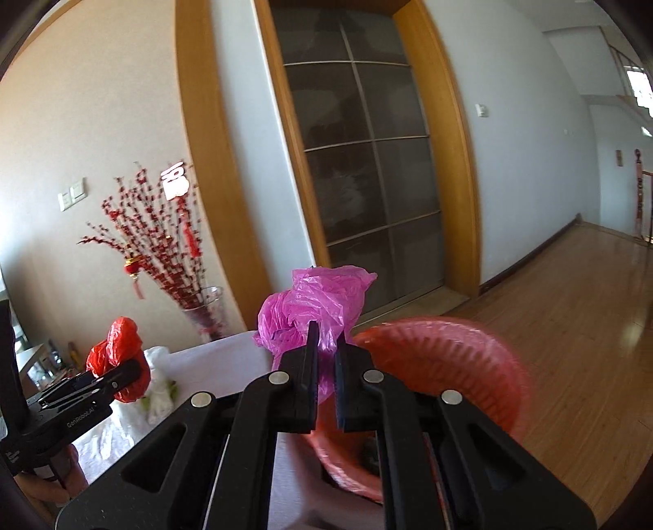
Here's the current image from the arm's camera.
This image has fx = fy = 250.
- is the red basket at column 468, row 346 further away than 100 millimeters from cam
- yes
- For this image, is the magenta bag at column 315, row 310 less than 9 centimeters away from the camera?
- no
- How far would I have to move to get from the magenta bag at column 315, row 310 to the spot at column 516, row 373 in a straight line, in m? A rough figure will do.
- roughly 0.28 meters
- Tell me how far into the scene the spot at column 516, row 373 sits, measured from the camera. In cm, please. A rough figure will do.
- roughly 22 centimeters
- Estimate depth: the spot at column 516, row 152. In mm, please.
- roughly 1311 millimeters
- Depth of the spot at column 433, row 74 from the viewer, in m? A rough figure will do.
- roughly 1.06 meters
